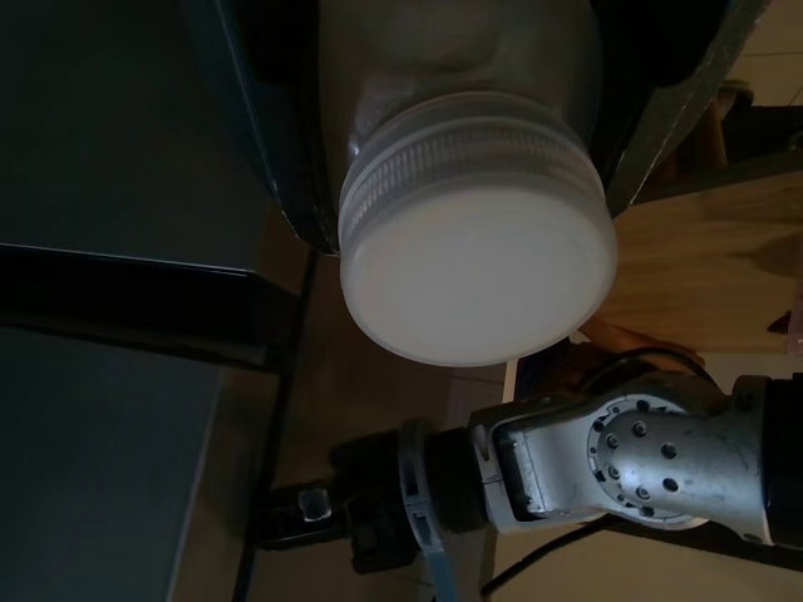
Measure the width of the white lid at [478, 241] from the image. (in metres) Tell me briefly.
A grasp on the white lid at [478, 241] requires a jaw opening of about 0.035 m.

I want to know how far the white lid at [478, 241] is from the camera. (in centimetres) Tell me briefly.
The white lid at [478, 241] sits 6.1 cm from the camera.

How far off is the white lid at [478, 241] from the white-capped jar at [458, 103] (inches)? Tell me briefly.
The distance from the white-capped jar at [458, 103] to the white lid at [478, 241] is 0.7 in.

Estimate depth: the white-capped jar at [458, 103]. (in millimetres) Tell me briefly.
Along the camera's viewing axis, the white-capped jar at [458, 103] is 63 mm out.

